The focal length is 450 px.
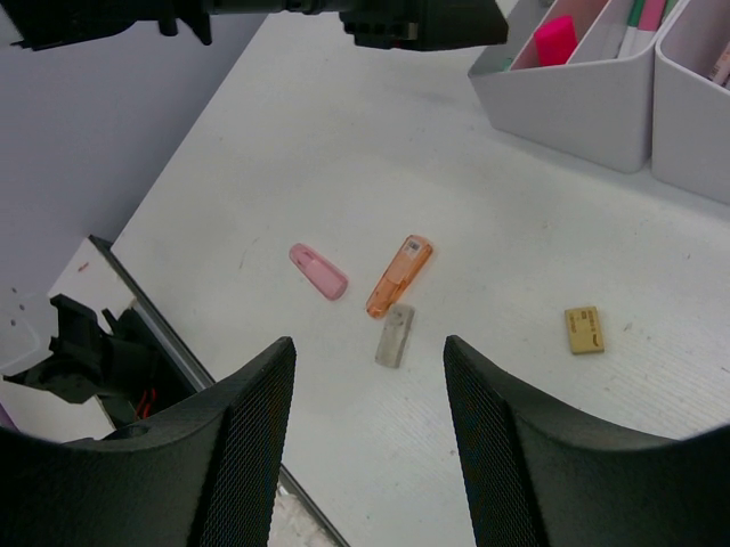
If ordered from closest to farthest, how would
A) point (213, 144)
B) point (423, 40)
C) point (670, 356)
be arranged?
point (423, 40) → point (670, 356) → point (213, 144)

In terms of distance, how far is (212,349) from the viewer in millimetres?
508

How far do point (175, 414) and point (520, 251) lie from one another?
1.103ft

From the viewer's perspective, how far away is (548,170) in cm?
38.6

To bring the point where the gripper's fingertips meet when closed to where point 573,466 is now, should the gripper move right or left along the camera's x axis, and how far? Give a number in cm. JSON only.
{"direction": "right", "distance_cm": 2.5}

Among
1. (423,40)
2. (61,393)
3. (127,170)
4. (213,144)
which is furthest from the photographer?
(127,170)

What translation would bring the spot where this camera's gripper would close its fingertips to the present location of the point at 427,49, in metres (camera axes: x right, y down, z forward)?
(0.035, -0.164, 0.133)

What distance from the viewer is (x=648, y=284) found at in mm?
323

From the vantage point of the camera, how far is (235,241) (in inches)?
21.52

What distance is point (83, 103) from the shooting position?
0.606m

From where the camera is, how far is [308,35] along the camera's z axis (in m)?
0.607

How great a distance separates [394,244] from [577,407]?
214mm

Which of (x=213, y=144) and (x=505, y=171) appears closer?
(x=505, y=171)

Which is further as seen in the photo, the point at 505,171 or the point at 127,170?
the point at 127,170

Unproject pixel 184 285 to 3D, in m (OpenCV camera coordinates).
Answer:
(-0.240, 0.006, 0.566)

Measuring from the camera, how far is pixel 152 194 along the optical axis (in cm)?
66.8

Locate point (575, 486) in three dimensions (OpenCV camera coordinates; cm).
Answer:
(2.4, 2.5, 5.3)

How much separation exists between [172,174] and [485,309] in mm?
513

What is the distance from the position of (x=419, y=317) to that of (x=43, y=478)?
367mm

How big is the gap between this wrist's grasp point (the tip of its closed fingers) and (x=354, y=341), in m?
0.278

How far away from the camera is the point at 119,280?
62.0 cm

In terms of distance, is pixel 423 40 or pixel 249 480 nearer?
pixel 249 480

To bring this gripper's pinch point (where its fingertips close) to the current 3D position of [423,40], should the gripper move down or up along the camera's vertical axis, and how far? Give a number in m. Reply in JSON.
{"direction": "up", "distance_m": 0.167}

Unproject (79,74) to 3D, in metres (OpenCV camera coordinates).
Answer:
(-0.392, -0.274, 0.589)

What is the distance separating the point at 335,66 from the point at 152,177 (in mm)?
361

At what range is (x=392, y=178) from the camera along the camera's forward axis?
46.3 cm

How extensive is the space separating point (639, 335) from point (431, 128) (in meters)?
0.275
